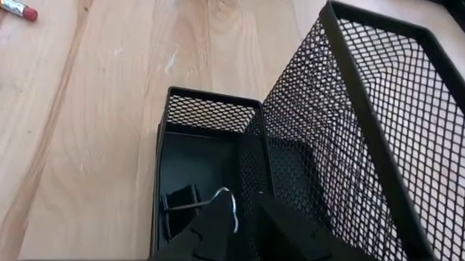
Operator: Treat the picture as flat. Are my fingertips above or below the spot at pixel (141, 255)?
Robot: above
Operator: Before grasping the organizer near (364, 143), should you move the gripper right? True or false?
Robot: true
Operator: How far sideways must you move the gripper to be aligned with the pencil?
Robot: left: 0.13 m
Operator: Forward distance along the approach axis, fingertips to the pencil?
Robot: roughly 0.11 m
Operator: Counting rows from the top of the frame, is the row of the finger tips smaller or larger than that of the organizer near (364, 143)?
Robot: larger
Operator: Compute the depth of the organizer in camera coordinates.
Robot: roughly 0.09 m
